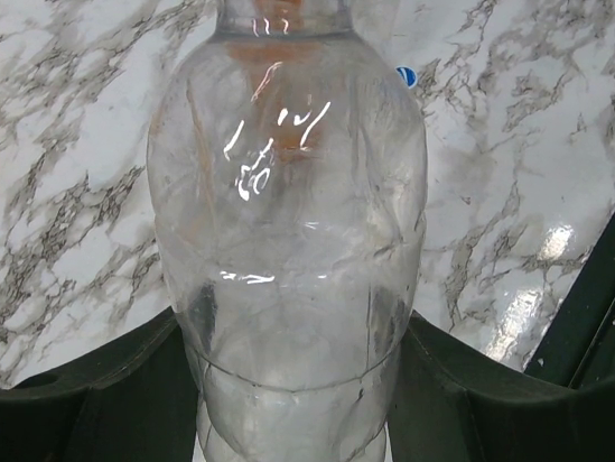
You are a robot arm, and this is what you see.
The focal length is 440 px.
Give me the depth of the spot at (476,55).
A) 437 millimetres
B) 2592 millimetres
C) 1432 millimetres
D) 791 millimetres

A) 437 millimetres

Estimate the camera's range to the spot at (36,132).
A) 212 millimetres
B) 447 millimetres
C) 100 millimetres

B) 447 millimetres

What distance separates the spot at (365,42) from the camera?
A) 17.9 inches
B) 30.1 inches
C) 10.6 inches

A) 17.9 inches

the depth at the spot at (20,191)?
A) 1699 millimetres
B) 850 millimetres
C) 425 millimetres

C) 425 millimetres

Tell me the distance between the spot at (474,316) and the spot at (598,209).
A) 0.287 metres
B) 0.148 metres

B) 0.148 metres

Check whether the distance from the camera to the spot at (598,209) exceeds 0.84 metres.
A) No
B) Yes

A) No

